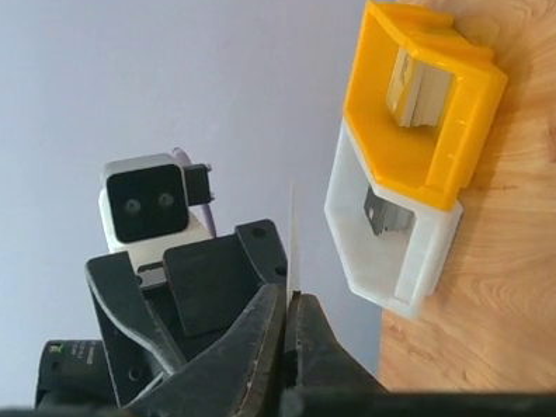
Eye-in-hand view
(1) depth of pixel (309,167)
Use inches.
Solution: It's 29.9 inches away.
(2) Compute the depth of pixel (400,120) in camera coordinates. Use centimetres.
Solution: 57.3 centimetres or so.
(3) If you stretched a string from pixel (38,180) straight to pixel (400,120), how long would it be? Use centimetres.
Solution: Estimated: 42.1 centimetres.
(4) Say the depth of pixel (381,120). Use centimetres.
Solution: Roughly 59.1 centimetres from the viewpoint.
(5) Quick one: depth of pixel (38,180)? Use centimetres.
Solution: About 71.4 centimetres from the camera.
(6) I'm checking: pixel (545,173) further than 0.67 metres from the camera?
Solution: nope
